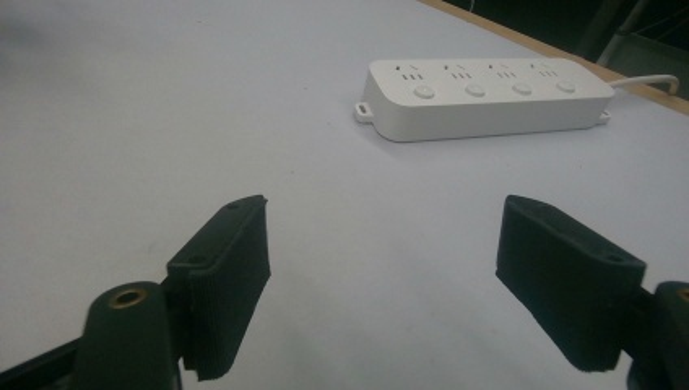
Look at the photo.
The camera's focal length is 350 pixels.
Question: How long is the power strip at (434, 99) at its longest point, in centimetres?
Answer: My estimate is 20.0 centimetres.

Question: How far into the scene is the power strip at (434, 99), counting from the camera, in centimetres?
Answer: I'd estimate 24.5 centimetres.

